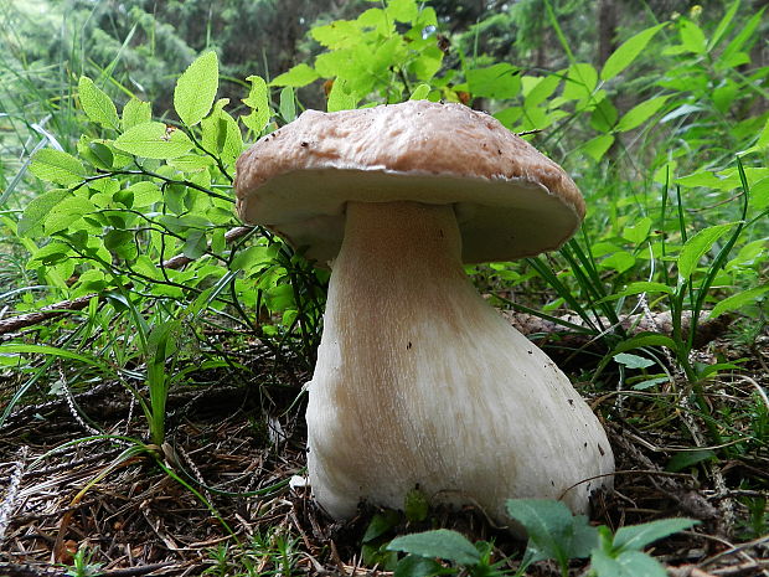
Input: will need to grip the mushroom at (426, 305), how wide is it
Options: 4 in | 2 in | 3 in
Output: 4 in
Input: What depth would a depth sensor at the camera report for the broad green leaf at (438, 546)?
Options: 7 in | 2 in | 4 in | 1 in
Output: 7 in
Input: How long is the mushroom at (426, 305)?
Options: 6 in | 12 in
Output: 6 in
